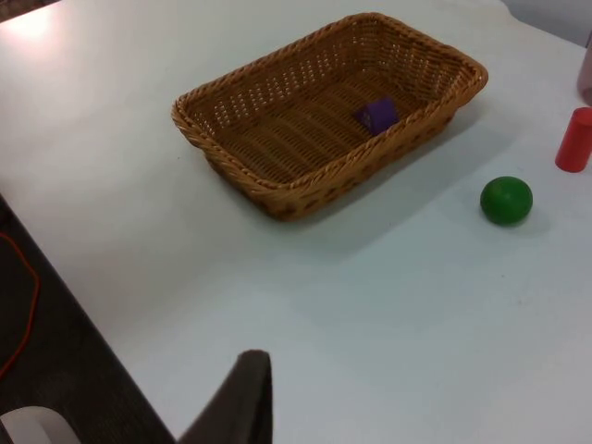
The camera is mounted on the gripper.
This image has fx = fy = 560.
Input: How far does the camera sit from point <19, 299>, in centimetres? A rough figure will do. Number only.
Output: 142
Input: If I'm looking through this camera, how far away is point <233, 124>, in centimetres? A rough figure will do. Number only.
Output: 62
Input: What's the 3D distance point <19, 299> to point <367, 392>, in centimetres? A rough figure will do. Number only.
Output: 125
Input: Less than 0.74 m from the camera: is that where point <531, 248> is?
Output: yep
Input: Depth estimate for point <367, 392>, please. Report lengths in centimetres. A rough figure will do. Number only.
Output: 42
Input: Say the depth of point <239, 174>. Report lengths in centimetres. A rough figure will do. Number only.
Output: 50
